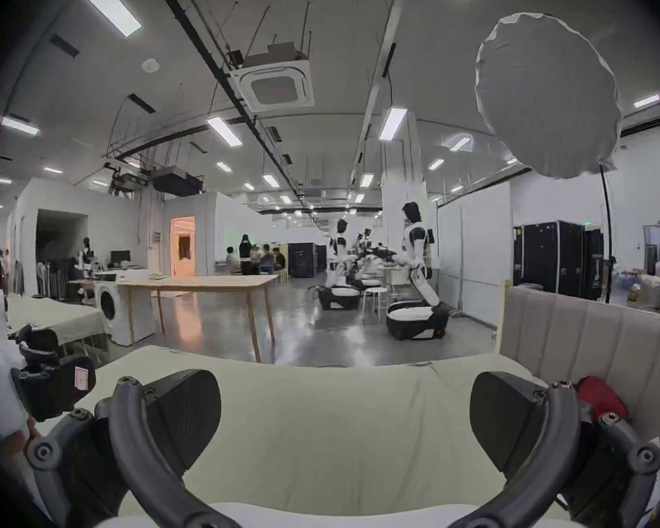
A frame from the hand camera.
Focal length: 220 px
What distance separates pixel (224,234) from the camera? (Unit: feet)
Pixel (224,234) is at a depth of 22.7 feet.
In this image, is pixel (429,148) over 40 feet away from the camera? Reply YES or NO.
NO
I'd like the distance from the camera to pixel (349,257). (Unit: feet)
The camera is separated from pixel (349,257) by 12.3 feet.
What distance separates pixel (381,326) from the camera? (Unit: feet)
From the viewpoint of this photo, pixel (381,326) is 9.2 feet away.
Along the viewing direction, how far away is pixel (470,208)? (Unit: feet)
The range from the camera to pixel (470,208) is 8.7 feet.
